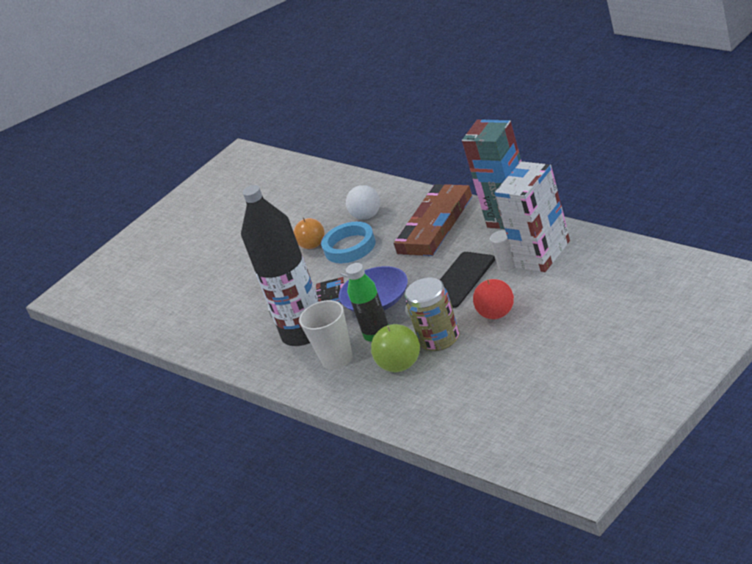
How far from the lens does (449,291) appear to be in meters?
3.093

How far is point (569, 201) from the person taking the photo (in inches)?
172.89

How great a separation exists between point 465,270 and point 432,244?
0.107 meters

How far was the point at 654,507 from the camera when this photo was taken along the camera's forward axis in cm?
344.4

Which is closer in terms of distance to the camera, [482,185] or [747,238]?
[482,185]

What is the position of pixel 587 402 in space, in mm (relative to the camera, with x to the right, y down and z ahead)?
(336, 191, 2762)

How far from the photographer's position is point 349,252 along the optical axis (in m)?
3.255

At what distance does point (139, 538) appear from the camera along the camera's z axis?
149.42 inches

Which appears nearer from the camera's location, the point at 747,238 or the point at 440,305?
the point at 440,305

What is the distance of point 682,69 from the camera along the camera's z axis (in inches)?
187.33

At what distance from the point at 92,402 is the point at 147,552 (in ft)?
2.017

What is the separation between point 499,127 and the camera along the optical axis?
10.251 ft

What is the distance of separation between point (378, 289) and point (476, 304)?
252mm

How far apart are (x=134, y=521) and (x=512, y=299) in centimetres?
126.2

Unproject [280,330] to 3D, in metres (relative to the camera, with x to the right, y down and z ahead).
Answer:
(-0.170, 0.087, 3.094)

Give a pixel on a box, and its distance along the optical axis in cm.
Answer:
(432, 219), 325.6 cm

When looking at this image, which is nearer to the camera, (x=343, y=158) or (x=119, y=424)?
(x=119, y=424)

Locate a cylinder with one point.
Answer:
(501, 250)

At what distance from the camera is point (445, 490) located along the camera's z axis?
3.649 metres
